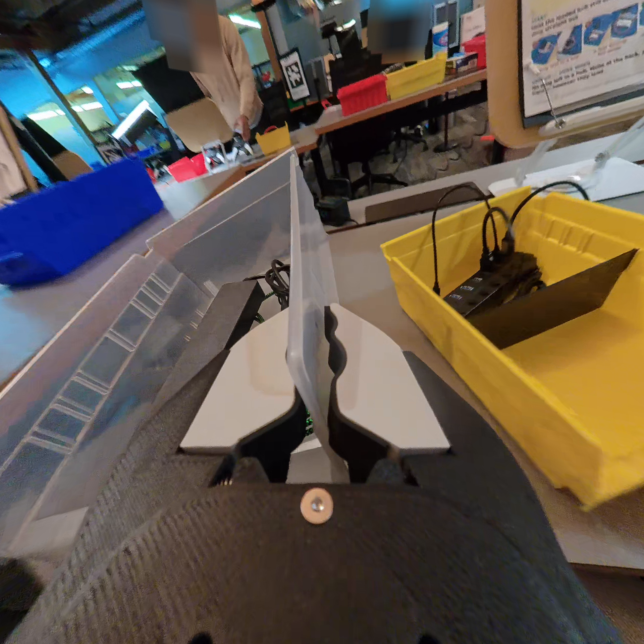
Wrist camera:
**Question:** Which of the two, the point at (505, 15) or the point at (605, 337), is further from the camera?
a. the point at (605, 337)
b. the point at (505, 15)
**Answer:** b

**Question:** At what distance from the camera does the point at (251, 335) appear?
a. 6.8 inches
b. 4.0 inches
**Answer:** b

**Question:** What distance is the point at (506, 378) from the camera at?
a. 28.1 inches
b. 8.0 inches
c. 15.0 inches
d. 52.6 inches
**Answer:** b

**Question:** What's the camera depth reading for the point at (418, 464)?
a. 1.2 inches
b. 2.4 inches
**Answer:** b

